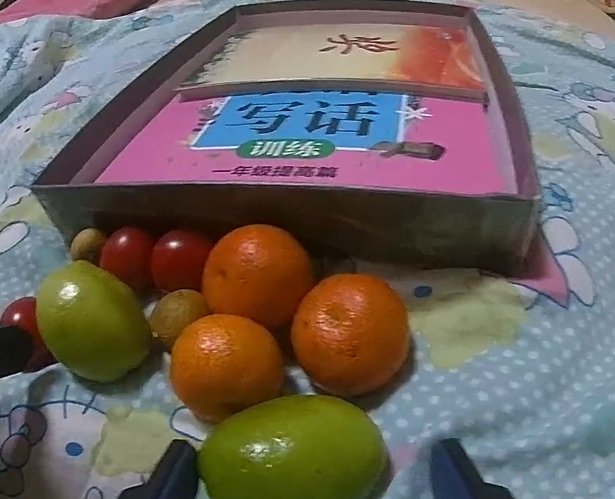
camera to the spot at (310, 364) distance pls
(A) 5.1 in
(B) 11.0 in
A
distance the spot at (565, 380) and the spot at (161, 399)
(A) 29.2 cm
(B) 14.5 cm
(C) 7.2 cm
B
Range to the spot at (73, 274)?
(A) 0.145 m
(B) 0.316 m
A
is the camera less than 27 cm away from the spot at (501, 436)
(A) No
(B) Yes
B
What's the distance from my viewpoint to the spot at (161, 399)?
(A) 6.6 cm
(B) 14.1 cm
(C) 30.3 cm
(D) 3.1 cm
B
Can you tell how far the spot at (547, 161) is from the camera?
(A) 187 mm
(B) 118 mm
A
